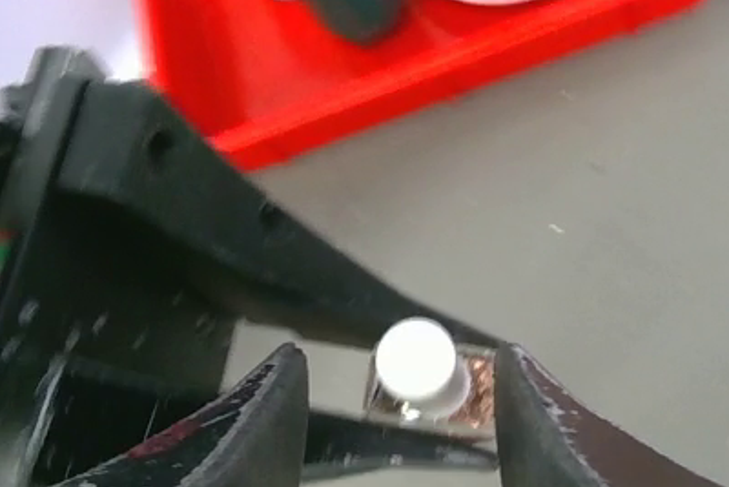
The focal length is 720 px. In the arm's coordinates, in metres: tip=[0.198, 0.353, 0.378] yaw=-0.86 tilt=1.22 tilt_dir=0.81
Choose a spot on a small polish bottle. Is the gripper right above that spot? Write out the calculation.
Small polish bottle: pixel (429, 382)
Where the gripper would land: (401, 356)
Offset right in the image ≈ 0.009 m
Offset up in the image ≈ -0.008 m
Image right, in the arm's axes = (cos(yaw), sin(yaw)) = (cos(-0.86), sin(-0.86)) = (0.652, -0.758)
Image up, in the arm's axes = (-sin(yaw), cos(yaw)) = (0.758, 0.652)
Move = offset right × image right + offset up × image up = 0.009 × (0.652, -0.758) + (-0.008) × (0.758, 0.652) = (0.000, -0.012) m
Target = tip + move = (0.198, 0.353) + (0.000, -0.012) = (0.198, 0.341) m
Length of the move = √(0.000² + (-0.012)²) = 0.012 m
Lined up (within 0.02 m)? 0.012 < 0.02, so yes
